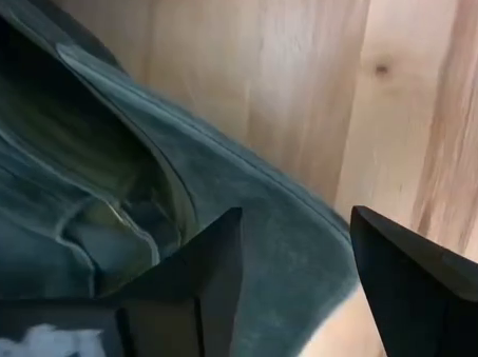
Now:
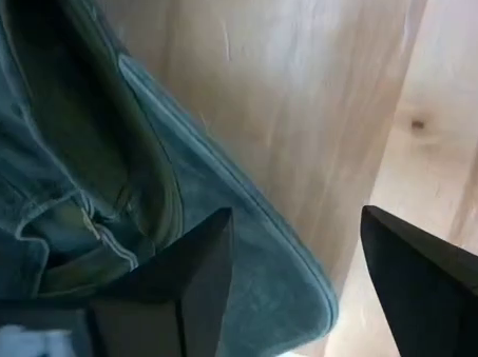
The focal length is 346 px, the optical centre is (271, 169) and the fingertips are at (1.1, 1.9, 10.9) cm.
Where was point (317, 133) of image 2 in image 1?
[289, 89]
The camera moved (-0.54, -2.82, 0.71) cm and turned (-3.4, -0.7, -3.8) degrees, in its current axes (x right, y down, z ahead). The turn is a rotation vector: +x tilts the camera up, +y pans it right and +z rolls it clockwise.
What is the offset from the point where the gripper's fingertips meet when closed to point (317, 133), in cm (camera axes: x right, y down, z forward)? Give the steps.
Same point in image 1: (289, 89)
Lens distortion: small
Corrected for the turn = (289, 89) rotated by (3.4, 0.7, 3.8) degrees = (300, 69)
Disparity in y = 69 − 133 = -64 px
Pixels from centre = 69 − 169 = -100 px
Depth = (focal length × move down − pixels from centre × move ahead) ÷ disparity = (346 × (-2.82) − (-100) × 0.71) ÷ (-64) = (-975.72 − (-71)) ÷ (-64) = -904.72 ÷ (-64) = 14.1 cm
Right of the camera = (x − centre x) × depth ÷ focal length = (317 − 271) × 14.1 ÷ 346 = 1.9 cm
Down from the camera = (y − centre y) × depth ÷ focal length = (133 − 169) × 14.1 ÷ 346 = -1.5 cm
From the fingertips = (right, down, depth) − fingertips = (1.9, -1.5, 14.1) − (1.1, 1.9, 10.9) = (0.8, -3.4, 3.2) cm
If I closed now, would that point be between the fingertips? no
